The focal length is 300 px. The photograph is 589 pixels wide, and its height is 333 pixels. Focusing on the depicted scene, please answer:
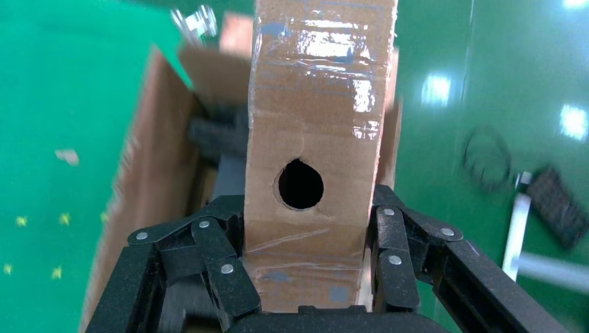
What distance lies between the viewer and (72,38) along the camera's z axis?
471 mm

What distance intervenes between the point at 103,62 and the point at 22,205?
26.0 centimetres

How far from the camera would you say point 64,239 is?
482mm

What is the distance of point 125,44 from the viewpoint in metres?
0.483

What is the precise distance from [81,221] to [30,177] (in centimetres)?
10.2

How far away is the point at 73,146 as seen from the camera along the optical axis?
0.478 metres

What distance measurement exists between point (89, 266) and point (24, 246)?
10.0cm

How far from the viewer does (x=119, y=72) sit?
0.483 metres

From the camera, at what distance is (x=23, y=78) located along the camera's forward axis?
1.520 ft

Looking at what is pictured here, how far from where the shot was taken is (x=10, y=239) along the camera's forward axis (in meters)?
0.473

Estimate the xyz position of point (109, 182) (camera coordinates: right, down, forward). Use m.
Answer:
(-0.304, 0.021, 0.489)

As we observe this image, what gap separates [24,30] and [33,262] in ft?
1.191

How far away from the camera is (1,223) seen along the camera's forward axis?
1.543ft

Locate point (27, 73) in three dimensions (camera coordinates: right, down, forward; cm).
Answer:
(-41.6, -15.0, 46.4)

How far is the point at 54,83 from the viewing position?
0.470 meters

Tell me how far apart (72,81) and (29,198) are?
197 mm

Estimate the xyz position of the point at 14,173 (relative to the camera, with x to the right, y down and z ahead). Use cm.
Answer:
(-44.1, 0.6, 46.9)

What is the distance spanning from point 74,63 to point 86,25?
63 mm
